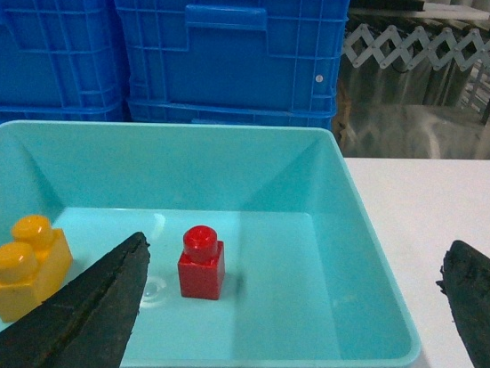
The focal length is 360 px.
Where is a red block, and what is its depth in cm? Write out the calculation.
Pixel: (202, 264)
Endpoints: (201, 225), (201, 298)
Size in the image = 298 - 225 = 73 px
Real size: about 6.0 cm
Distance = focal length * real size / size in the image = 360 * 6.0 / 73 = 29.6 cm
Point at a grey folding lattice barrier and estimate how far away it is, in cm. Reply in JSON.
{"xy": [427, 46], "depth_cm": 123.9}
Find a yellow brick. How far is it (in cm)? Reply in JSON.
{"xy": [26, 266], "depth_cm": 24.6}
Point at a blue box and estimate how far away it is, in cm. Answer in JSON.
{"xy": [378, 297], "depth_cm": 19.1}
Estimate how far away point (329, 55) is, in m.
0.483
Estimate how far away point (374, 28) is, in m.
1.205
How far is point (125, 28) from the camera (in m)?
0.481
